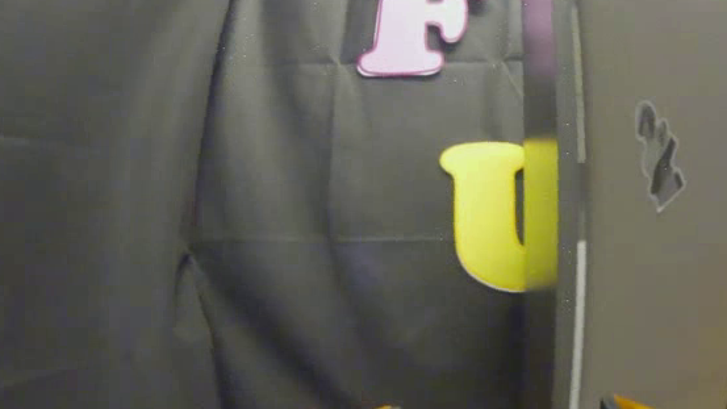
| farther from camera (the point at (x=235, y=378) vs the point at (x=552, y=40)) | point at (x=235, y=378) |
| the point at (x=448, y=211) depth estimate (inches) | 32.7 |
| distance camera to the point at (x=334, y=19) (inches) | 36.6 |
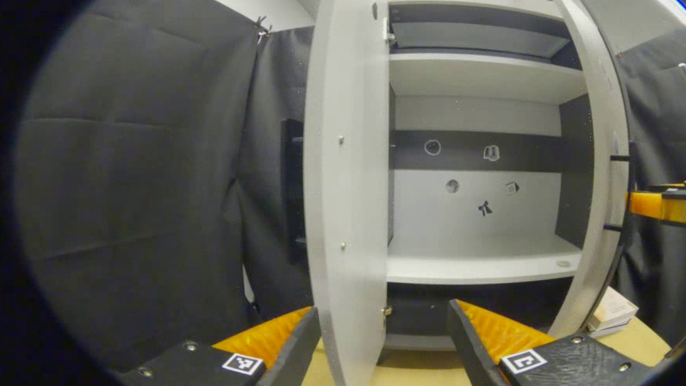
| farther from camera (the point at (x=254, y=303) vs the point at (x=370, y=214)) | point at (x=254, y=303) |
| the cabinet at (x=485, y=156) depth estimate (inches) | 23.9 |
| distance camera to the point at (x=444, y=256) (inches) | 20.4 |
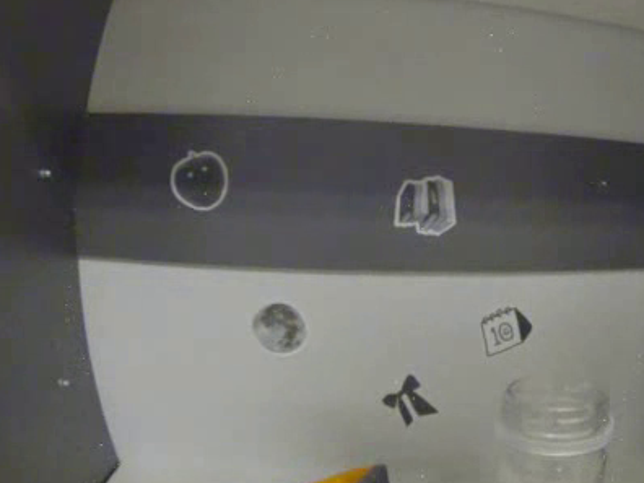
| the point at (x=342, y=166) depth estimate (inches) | 15.0 |
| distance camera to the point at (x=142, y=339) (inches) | 15.9 |
